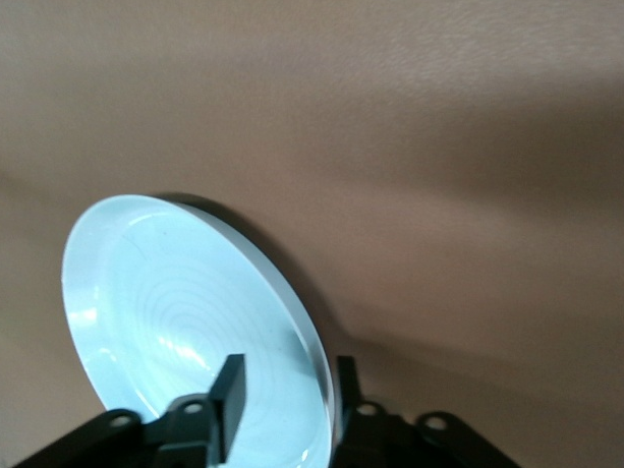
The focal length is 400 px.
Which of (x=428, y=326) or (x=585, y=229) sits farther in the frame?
(x=428, y=326)

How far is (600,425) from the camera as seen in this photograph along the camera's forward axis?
125 millimetres

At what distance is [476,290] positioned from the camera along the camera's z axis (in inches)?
5.20

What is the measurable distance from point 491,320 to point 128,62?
0.616 ft

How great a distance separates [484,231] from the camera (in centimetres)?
12.5

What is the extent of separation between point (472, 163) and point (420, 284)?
0.046 m

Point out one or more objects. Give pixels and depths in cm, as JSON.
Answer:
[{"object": "plate", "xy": [182, 316], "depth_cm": 21.5}]

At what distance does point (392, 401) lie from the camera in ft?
0.536

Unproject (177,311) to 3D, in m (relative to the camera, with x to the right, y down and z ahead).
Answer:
(-0.073, 0.043, 0.216)

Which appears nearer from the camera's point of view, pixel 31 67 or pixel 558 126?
pixel 558 126

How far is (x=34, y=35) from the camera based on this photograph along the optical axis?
0.209m

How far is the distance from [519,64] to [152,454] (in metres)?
0.146

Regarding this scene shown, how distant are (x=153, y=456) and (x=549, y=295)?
12.4 centimetres

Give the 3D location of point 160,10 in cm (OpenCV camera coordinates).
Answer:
(-6.3, -9.3, 16.3)

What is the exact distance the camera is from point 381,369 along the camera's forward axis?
162mm

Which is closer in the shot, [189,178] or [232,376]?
[232,376]

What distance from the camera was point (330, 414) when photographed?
0.157 m

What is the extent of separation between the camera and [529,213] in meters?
0.117
